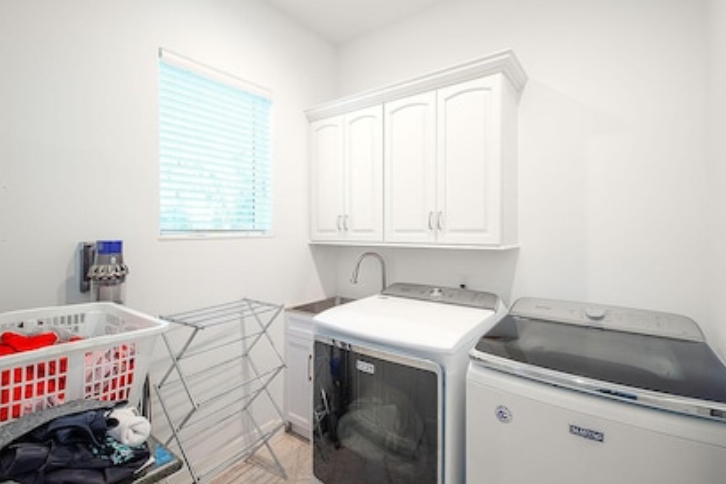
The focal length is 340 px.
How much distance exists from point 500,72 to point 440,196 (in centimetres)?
72

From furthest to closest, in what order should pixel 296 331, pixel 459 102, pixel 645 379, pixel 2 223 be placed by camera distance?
pixel 296 331, pixel 459 102, pixel 2 223, pixel 645 379

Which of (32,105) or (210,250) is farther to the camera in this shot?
(210,250)

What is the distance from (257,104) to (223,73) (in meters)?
0.27

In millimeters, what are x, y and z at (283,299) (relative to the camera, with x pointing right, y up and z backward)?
(-521, -395, -2490)

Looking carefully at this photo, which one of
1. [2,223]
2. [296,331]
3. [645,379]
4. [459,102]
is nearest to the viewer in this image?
[645,379]

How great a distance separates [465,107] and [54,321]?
81.6 inches

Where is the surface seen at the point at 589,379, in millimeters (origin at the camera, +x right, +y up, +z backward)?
(731, -435, -1037)

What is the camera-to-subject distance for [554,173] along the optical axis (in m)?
1.82

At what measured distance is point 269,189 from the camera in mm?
2390

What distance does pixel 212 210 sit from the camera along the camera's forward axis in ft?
7.05

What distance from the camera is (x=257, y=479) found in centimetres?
213

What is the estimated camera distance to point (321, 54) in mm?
2678

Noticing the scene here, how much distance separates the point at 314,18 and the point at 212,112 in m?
1.04

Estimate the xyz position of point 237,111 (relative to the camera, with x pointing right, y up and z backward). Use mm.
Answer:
(-761, 832, -2234)

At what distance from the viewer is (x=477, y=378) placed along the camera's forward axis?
1.24m

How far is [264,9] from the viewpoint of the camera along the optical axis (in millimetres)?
2278

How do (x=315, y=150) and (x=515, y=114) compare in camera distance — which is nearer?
(x=515, y=114)

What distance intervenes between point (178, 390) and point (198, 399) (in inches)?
5.4

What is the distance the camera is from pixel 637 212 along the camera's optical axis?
62.3 inches

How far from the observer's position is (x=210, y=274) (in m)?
2.11

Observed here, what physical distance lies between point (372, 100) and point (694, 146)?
170 cm

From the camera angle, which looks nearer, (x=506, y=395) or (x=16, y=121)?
(x=506, y=395)
